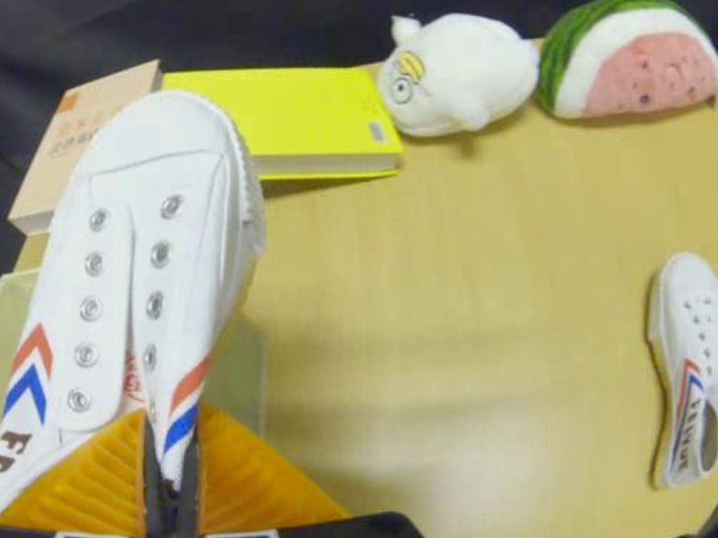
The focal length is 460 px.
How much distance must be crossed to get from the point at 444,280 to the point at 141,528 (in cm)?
38.7

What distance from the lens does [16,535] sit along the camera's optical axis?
0.053m

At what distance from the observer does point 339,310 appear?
0.441m

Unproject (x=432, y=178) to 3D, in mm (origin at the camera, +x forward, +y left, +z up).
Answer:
(507, -87, 110)

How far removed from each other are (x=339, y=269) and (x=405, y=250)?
2.75 inches

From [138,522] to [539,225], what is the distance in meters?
0.449

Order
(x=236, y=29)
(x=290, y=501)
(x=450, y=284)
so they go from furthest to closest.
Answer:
(x=236, y=29) > (x=450, y=284) > (x=290, y=501)

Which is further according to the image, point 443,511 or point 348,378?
point 348,378

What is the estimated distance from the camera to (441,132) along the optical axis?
501 millimetres

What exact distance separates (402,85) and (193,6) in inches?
14.38

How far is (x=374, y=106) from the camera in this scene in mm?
499

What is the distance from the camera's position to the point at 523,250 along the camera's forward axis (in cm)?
43.8

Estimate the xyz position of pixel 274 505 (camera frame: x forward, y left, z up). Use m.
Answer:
(0.091, 0.013, -0.061)

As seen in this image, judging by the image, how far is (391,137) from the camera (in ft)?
1.571

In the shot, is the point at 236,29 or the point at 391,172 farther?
the point at 236,29

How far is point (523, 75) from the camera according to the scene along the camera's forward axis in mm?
444

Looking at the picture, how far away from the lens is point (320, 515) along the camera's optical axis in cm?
9.0

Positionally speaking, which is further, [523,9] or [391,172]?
[523,9]

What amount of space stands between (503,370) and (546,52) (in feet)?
1.311

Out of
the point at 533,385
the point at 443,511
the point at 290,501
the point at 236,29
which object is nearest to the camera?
the point at 290,501

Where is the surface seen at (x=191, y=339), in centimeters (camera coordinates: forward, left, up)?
(12.0, 4.5, -2.3)

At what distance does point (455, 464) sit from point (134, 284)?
0.317 meters

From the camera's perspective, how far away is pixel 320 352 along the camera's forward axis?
42.1 centimetres
